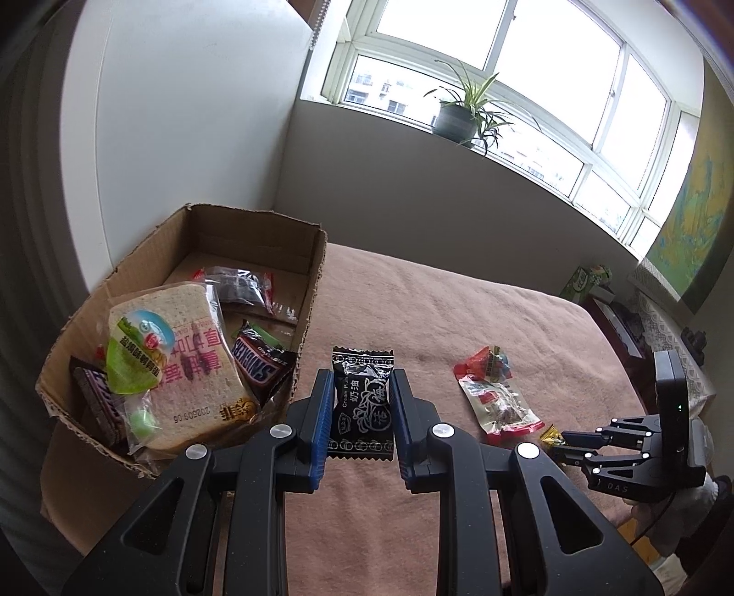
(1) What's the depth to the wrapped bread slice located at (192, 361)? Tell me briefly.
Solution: Depth: 14.7 cm.
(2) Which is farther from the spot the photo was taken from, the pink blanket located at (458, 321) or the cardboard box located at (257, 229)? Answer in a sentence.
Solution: It would be the pink blanket.
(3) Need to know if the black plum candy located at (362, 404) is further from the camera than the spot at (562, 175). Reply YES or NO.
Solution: NO
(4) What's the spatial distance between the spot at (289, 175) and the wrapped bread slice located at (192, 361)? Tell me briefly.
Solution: Looks like 68.4 cm.
